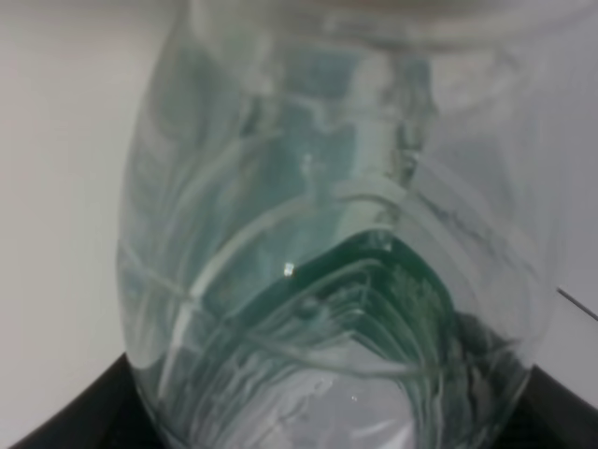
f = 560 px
Input: What is the depth value of the spot at 532,75?
A. 9 in
B. 34 in
C. 17 in
Output: A. 9 in
Input: Looking at this photo, what's the depth of the spot at 172,29?
A. 8 in
B. 4 in
Output: A. 8 in
Input: Where along the depth axis is the spot at 542,92, counting from the camera?
A. 9 in
B. 3 in
C. 5 in
Output: A. 9 in
